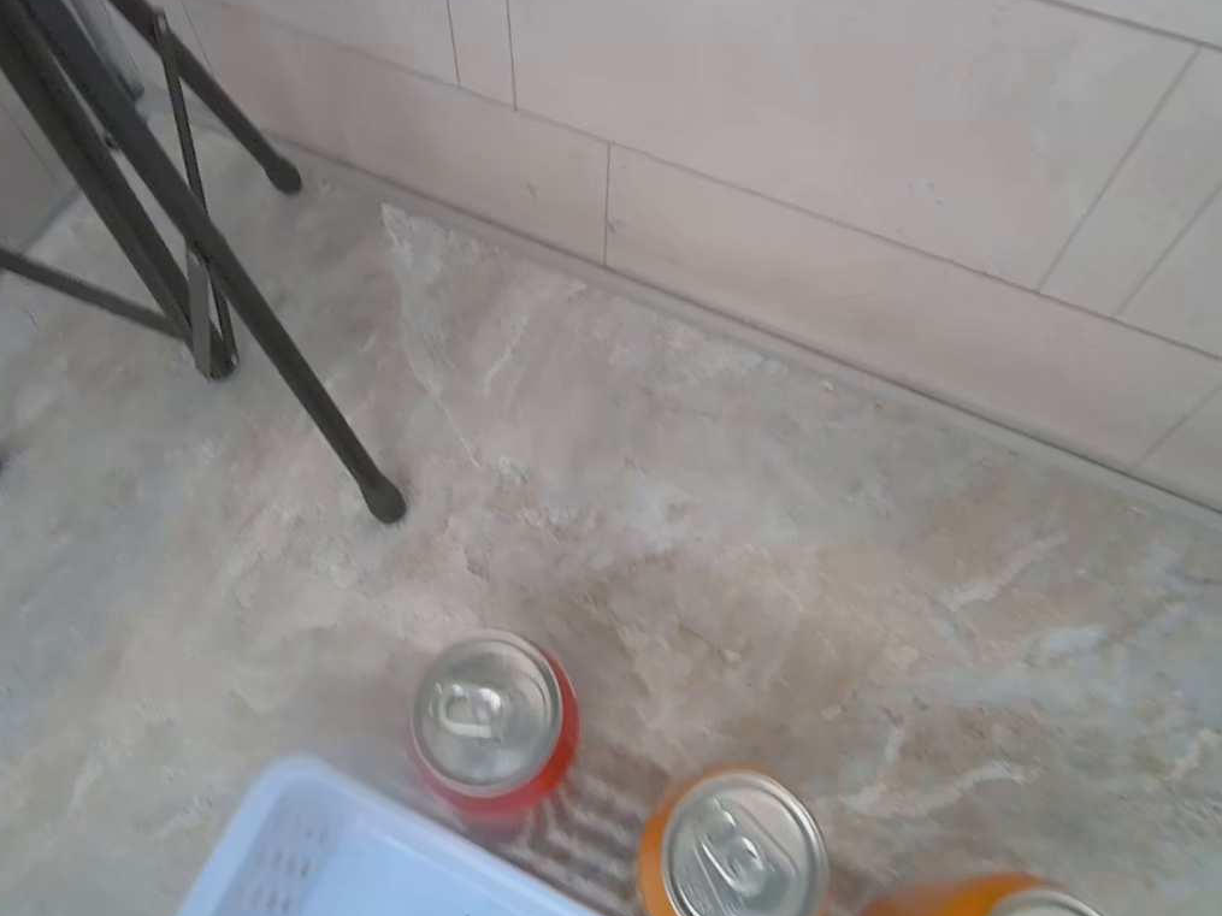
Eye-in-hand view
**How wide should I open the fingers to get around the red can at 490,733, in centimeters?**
6.1

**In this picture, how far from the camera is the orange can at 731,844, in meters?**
0.271

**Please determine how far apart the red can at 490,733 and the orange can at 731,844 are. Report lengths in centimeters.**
9.0

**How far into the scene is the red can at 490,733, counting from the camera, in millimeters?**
289

